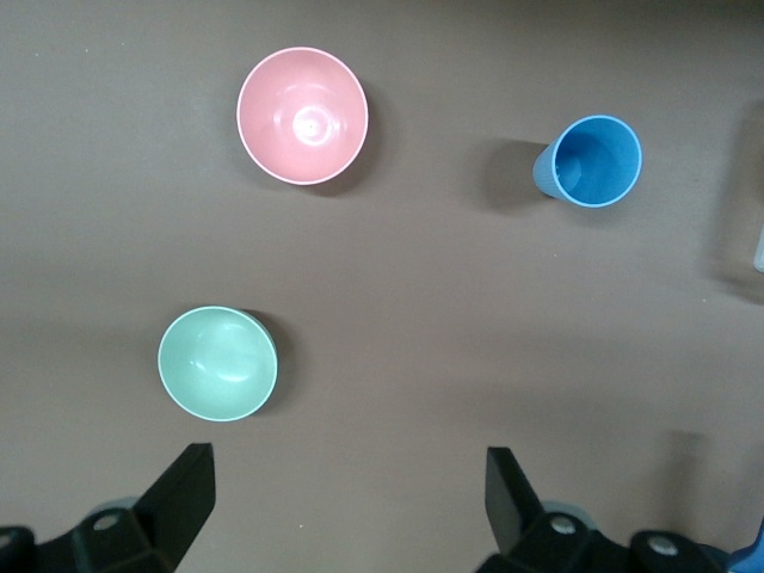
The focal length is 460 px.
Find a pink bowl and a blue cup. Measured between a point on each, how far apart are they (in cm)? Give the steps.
Pink bowl: pixel (301, 110), depth ≈ 51.0 cm
Blue cup: pixel (590, 167), depth ≈ 50.5 cm
Offset in the image plane ≈ 32.5 cm
Depth offset = 51.0 - 50.5 = 0.5 cm
Total distance = √(offset in the image plane² + depth offset²) = √(32.5² + 0.5²) = 32.5 cm
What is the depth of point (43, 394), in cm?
58.2
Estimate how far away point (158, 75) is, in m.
0.520
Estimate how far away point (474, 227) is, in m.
0.540
